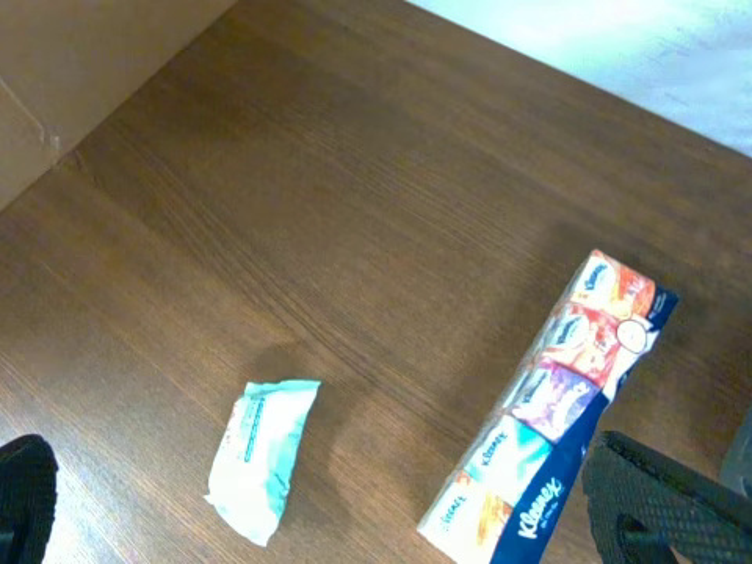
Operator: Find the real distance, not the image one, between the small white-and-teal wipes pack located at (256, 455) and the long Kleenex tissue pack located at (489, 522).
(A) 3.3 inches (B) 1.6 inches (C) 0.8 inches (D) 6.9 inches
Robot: D
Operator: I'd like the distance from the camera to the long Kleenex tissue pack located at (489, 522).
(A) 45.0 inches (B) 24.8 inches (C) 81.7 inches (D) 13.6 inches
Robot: D
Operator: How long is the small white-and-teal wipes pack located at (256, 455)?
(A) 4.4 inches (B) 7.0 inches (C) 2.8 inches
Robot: A
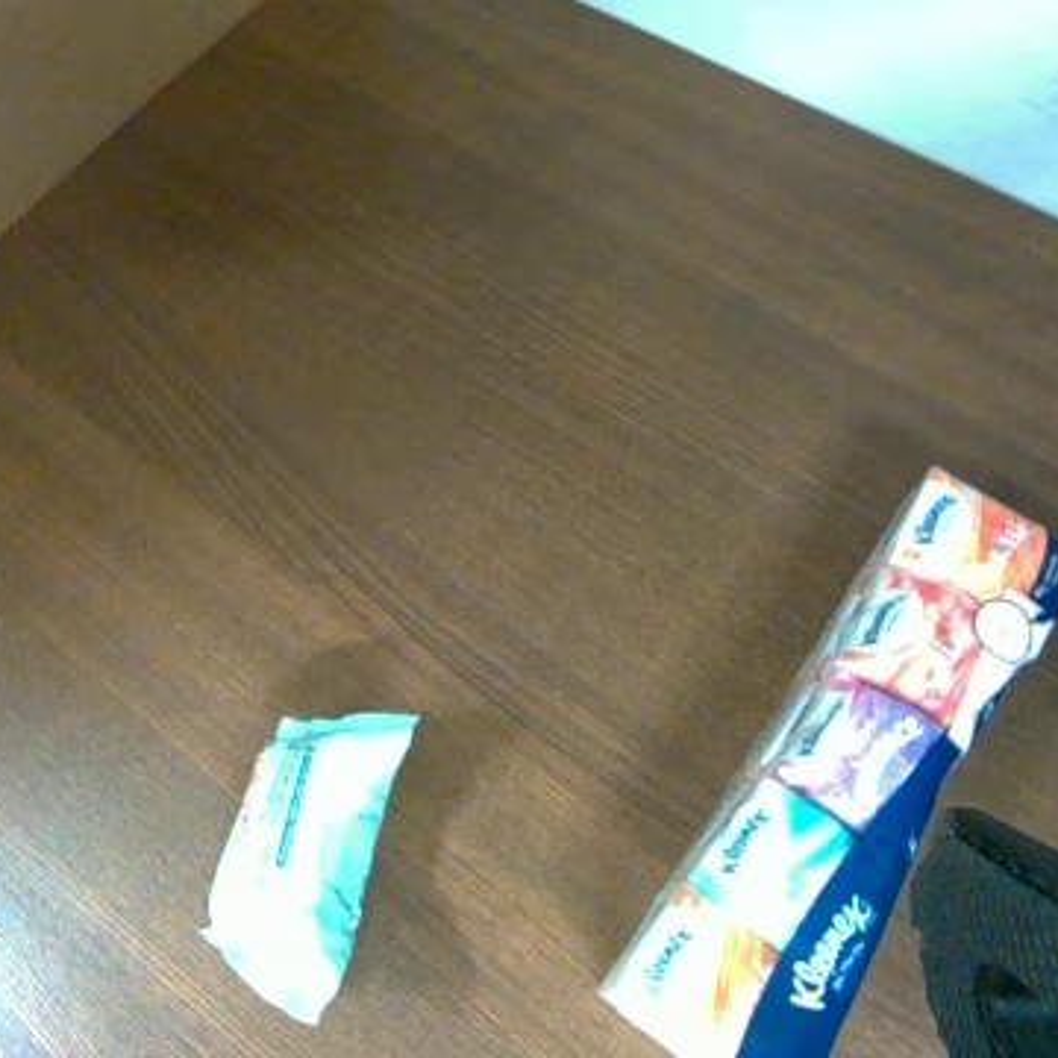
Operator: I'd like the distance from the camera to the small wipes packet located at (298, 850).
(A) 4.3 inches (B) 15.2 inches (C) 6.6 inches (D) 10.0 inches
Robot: B
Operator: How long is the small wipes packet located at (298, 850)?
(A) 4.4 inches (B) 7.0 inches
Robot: A
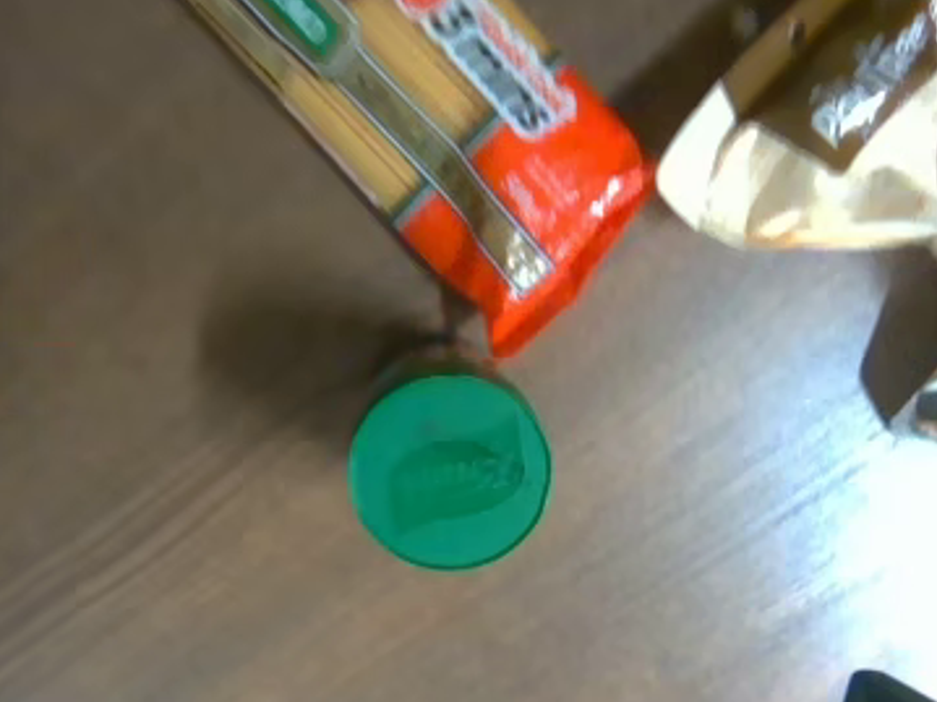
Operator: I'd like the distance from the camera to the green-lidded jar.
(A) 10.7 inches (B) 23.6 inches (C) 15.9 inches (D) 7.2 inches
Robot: A
